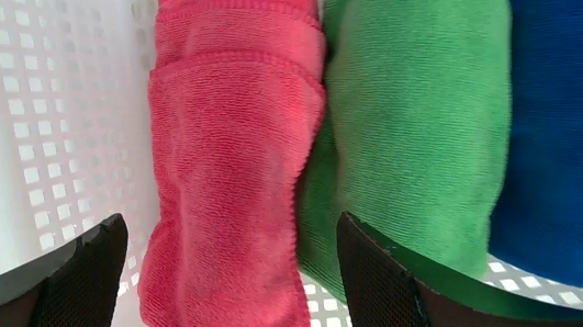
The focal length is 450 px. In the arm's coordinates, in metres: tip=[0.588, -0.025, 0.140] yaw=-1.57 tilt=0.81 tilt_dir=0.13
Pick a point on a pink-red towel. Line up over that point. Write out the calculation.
Pink-red towel: at (232, 167)
Going straight down, the gripper lands at: (246, 196)
Gap right in the picture ~ -0.007 m
Gap up in the picture ~ 0.013 m
Picture right, in the arm's axes = (cos(yaw), sin(yaw)) = (cos(-1.57), sin(-1.57)) = (0.001, -1.000)
Picture up, in the arm's axes = (-sin(yaw), cos(yaw)) = (1.000, 0.001)
Move = gap right * picture right + gap up * picture up = -0.007 * (0.001, -1.000) + 0.013 * (1.000, 0.001) = (0.013, 0.007) m
New position = tip + move = (0.588, -0.025) + (0.013, 0.007) = (0.601, -0.018) m
Distance to move = sqrt(0.013**2 + 0.007**2) = 0.015 m
Lined up before moving (within 0.02 m)? 0.015 < 0.02, so yes
